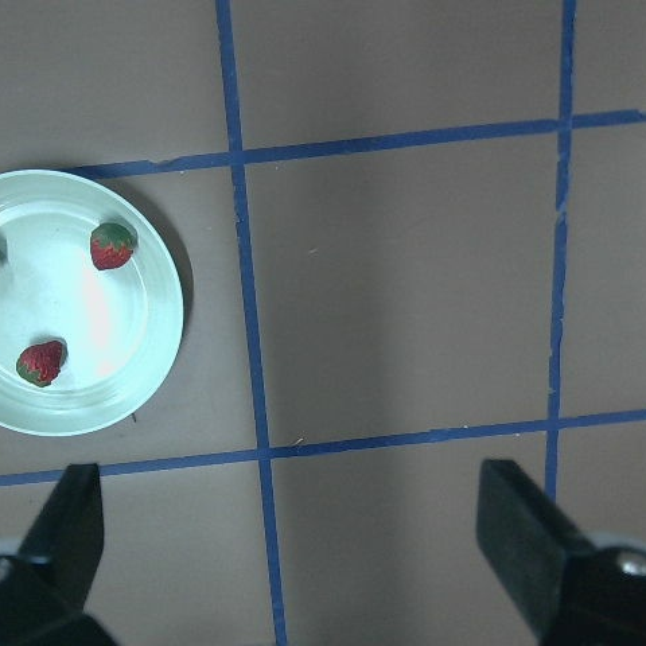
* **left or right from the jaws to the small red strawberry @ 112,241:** left
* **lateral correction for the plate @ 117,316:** left
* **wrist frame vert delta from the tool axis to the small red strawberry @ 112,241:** 3 centimeters up
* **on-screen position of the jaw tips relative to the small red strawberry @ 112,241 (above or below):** below
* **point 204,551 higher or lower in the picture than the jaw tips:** lower
